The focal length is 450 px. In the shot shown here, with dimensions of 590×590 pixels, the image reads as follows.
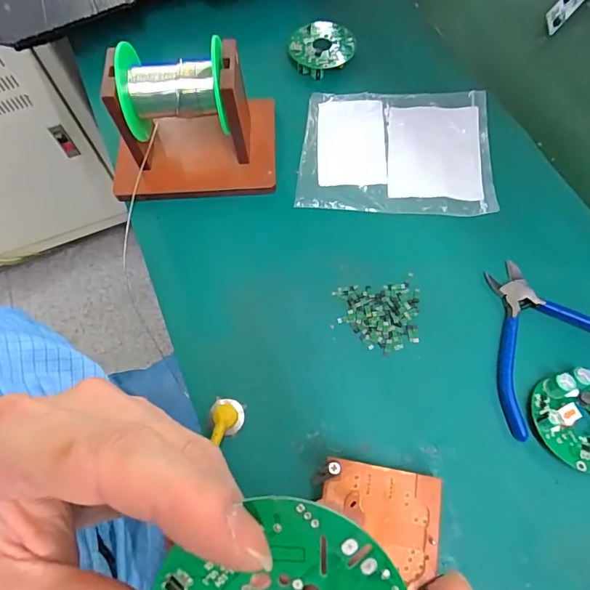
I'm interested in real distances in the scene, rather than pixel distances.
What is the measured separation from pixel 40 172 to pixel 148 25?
55.4cm

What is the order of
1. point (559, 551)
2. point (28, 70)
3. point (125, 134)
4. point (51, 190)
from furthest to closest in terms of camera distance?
point (51, 190), point (28, 70), point (125, 134), point (559, 551)

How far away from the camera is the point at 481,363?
1.029ft

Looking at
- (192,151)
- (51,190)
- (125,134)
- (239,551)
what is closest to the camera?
(239,551)

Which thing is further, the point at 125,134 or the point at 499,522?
the point at 125,134

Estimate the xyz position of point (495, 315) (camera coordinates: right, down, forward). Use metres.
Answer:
(0.147, 0.015, 0.328)

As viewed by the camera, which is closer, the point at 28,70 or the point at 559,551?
the point at 559,551

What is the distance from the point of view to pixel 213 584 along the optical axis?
0.368ft

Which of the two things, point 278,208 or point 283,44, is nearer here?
point 278,208

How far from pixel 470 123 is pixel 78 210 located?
0.893m

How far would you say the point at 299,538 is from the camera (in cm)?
11.1

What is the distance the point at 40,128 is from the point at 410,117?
2.423 feet

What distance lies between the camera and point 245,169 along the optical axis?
1.293 ft

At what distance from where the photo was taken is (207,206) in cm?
38.5

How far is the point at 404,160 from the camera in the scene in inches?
15.39

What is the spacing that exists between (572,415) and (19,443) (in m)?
0.306

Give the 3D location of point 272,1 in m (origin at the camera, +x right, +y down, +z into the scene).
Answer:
(-0.023, -0.298, 0.454)

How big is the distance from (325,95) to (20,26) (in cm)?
29.8

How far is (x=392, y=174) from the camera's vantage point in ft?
1.268

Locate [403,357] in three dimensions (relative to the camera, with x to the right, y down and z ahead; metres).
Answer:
(0.078, 0.045, 0.322)

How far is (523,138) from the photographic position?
392mm

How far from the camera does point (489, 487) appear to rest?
11.29 inches

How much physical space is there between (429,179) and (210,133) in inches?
7.83
